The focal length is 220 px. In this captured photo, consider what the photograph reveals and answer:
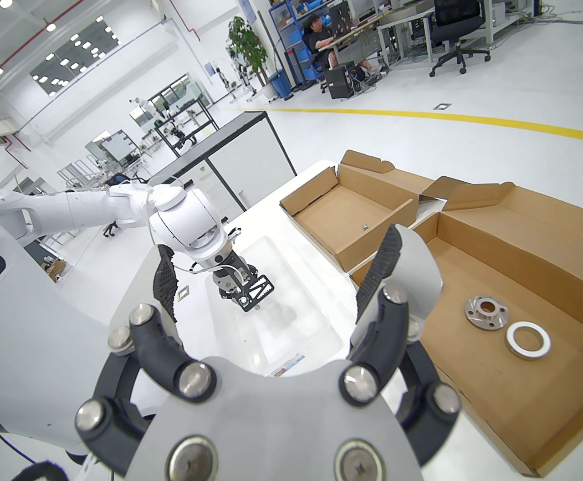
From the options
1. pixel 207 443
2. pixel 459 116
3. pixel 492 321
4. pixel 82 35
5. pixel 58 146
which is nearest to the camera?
pixel 207 443

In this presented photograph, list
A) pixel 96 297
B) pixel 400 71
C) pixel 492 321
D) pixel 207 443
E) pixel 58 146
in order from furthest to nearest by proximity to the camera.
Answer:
pixel 58 146 > pixel 400 71 > pixel 96 297 > pixel 492 321 > pixel 207 443

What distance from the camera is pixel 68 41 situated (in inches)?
156.34

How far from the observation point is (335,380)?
5.9cm

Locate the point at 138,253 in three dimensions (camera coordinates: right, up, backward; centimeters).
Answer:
(-189.0, -29.7, -290.4)

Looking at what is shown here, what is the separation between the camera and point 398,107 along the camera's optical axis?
244.0 cm

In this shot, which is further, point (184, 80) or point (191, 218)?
point (184, 80)

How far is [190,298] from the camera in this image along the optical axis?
0.697 m

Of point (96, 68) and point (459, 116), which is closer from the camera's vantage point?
point (459, 116)

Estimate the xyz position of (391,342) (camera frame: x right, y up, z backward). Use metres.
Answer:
(0.034, -0.034, -0.065)

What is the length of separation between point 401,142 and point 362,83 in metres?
2.122

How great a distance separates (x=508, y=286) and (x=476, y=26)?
11.771 ft

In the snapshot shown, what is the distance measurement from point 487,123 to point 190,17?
5.810 m

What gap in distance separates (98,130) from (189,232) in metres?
6.373

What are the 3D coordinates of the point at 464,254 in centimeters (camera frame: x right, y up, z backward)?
(35.2, -4.5, -39.1)

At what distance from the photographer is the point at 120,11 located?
13.181 ft

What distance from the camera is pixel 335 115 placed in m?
3.133

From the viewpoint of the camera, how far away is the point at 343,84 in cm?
328.9

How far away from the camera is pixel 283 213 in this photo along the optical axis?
2.511 ft

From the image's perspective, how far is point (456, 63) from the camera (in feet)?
8.189

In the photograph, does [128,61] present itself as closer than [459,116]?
No

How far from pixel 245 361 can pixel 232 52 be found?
5.809 metres

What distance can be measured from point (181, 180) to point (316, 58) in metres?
4.188
